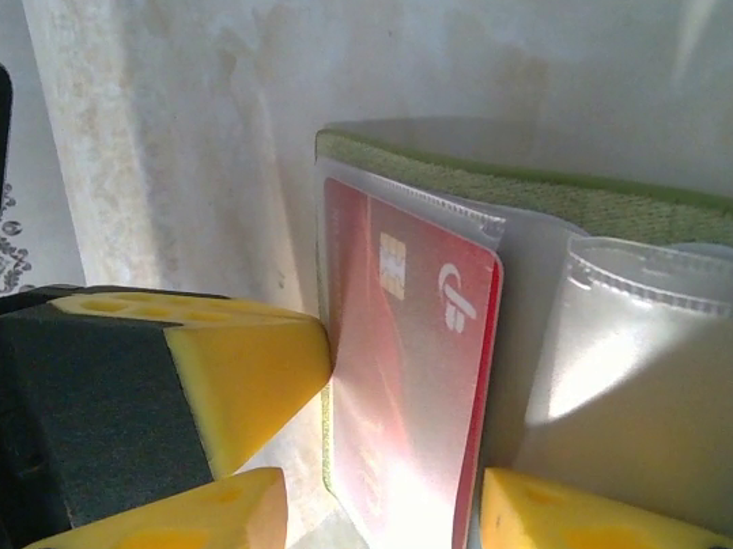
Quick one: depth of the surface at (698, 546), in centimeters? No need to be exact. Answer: about 6 centimeters
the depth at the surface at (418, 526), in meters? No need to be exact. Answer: about 0.11 meters
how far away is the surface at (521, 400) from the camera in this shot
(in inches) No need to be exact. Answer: about 4 inches
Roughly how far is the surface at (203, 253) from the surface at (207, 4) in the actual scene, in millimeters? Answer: about 90 millimeters
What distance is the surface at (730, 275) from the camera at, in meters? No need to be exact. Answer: about 0.06 meters
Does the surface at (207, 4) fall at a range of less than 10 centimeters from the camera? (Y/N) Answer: N
